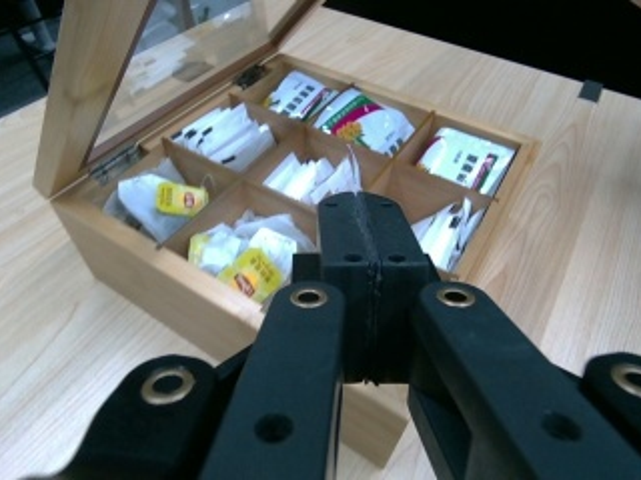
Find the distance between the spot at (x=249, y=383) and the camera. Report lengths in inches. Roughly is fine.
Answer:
approximately 2 inches
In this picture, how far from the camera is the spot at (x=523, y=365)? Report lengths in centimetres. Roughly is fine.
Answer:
approximately 6 centimetres
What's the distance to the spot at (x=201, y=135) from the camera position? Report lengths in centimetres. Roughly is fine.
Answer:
approximately 30 centimetres
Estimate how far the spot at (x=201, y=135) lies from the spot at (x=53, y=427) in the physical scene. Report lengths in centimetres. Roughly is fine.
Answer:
approximately 20 centimetres
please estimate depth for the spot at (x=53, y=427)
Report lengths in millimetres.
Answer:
approximately 238 millimetres
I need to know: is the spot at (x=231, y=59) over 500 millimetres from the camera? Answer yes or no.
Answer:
no
